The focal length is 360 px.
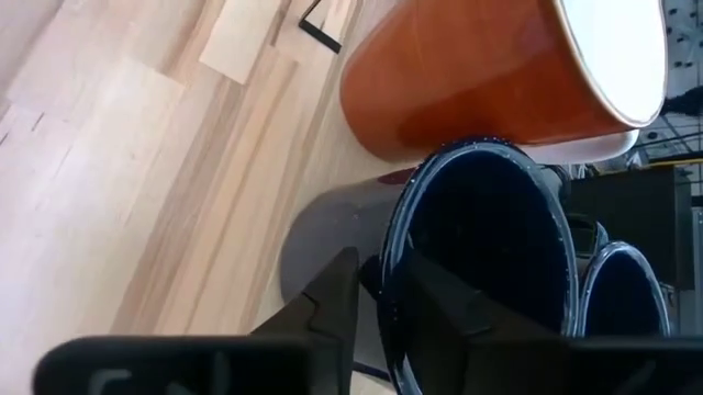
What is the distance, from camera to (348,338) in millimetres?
78

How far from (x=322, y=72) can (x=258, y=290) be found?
0.223 m

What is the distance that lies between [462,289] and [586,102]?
7.4 centimetres

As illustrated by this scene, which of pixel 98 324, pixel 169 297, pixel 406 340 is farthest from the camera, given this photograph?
pixel 169 297

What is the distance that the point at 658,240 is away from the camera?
1574 millimetres

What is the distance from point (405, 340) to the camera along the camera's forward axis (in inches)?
3.78

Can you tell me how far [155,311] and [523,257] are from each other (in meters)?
0.255

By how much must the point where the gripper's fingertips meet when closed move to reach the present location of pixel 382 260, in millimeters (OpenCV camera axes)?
(-1, -2, -12)

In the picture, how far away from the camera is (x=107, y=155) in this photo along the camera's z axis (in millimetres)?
257

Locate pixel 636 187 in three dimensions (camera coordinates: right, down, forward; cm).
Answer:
(137.6, -6.2, 168.6)

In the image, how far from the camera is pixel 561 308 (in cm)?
14.4

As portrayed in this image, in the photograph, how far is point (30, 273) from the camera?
229 mm

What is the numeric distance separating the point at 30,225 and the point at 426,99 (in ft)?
0.859

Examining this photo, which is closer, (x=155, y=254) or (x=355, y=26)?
(x=155, y=254)

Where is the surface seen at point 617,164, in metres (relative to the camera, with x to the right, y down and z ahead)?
(1.755, -0.236, 2.302)

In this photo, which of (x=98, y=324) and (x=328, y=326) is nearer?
(x=328, y=326)

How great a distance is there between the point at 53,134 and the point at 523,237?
0.978ft

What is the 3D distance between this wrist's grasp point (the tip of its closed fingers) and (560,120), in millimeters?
75

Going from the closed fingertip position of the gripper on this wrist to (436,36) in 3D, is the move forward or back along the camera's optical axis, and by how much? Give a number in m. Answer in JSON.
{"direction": "forward", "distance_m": 0.020}

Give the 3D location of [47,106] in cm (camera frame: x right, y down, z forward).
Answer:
(-20.6, -6.4, 24.1)

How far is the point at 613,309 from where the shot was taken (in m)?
0.199

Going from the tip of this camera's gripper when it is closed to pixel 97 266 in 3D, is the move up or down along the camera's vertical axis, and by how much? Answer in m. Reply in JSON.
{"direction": "down", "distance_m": 0.028}

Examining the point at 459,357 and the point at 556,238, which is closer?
the point at 459,357

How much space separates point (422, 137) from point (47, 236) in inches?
9.89

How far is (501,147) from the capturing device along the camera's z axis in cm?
12.5

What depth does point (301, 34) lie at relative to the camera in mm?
358

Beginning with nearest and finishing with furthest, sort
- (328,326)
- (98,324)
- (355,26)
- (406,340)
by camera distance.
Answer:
(328,326), (406,340), (98,324), (355,26)
